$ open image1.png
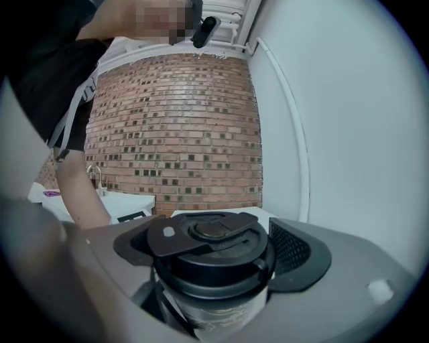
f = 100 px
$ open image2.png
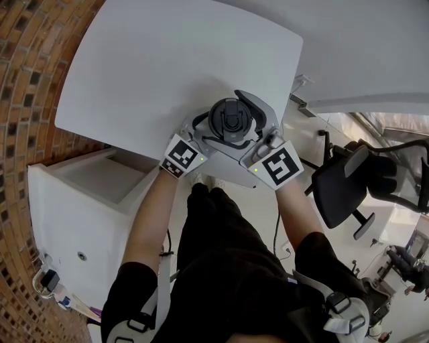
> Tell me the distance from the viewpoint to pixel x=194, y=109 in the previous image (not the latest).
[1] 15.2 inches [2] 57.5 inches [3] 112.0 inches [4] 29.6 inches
4
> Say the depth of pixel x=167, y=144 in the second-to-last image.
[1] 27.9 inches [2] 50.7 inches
1
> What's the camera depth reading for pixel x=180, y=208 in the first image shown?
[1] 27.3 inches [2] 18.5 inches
1
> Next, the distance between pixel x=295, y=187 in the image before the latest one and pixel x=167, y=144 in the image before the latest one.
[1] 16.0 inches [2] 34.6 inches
2
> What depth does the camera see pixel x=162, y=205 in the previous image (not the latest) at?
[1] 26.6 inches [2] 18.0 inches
1
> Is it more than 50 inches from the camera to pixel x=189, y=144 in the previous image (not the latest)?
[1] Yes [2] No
2
